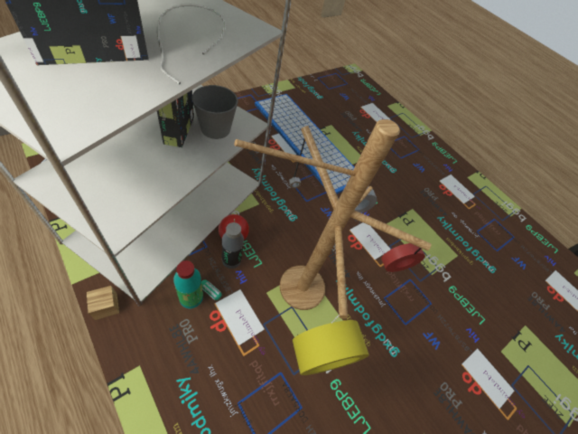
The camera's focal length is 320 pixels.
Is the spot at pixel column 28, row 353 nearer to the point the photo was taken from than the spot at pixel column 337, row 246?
no
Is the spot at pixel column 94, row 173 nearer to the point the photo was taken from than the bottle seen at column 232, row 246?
yes
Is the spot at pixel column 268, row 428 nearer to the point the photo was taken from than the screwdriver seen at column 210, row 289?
yes
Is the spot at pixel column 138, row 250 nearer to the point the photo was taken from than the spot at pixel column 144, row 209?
no
